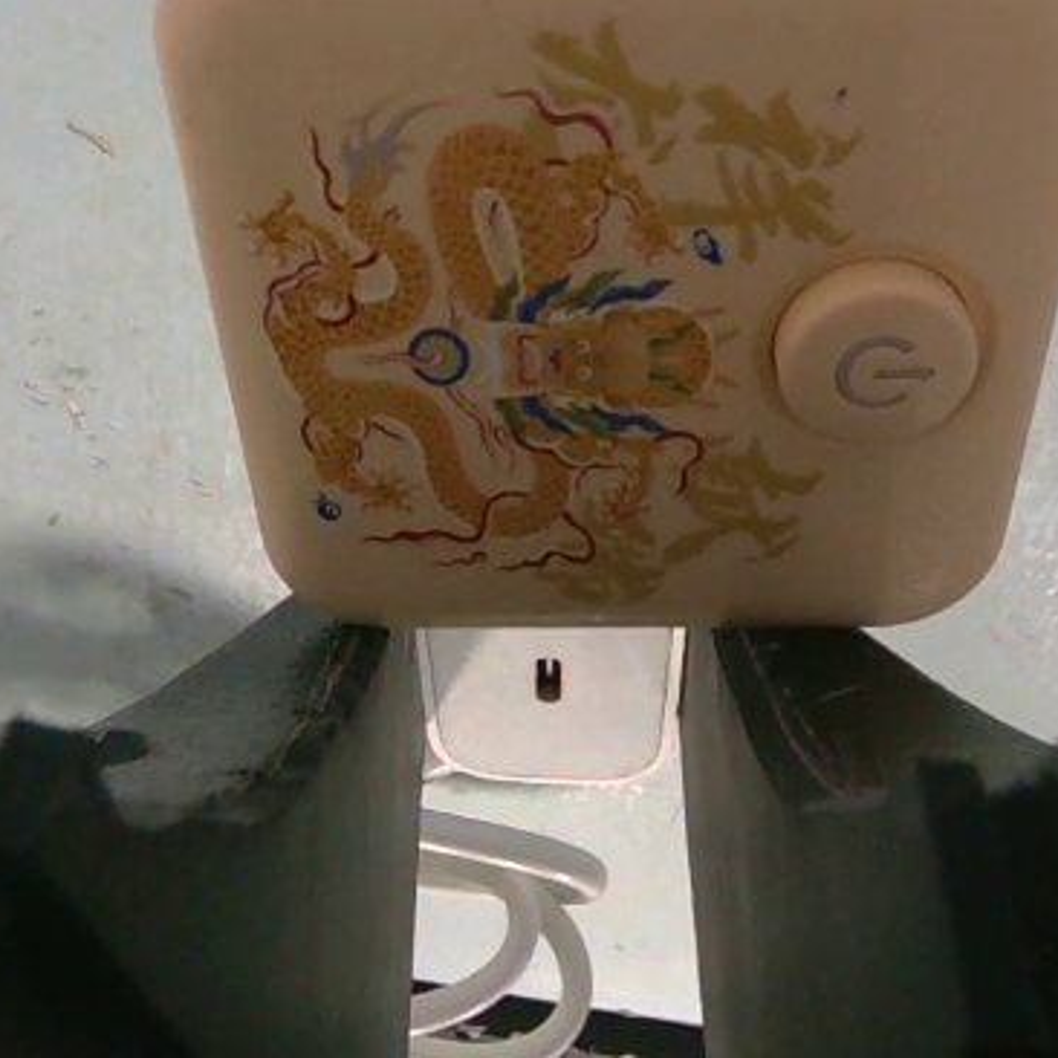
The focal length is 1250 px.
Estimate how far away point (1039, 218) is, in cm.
7.6
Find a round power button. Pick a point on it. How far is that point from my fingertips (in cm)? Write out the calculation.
Where the fingertips would meet: at (553, 516), depth ~ 14.9 cm
Round power button: at (877, 351), depth ~ 7.9 cm
Forward = object depth - fingertip depth = 7.9 - 14.9 = -7.0 cm
Right of the fingertips ~ 2.1 cm
Down from the fingertips ~ -1.9 cm
Total distance = sqrt(forward**2 + right**2 + down**2) = sqrt((-7.0)**2 + 2.1**2 + (-1.9)**2) = 7.6 cm
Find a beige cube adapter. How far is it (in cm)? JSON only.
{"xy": [637, 15], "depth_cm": 6.9}
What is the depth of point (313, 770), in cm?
8.3
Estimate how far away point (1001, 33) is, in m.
0.070
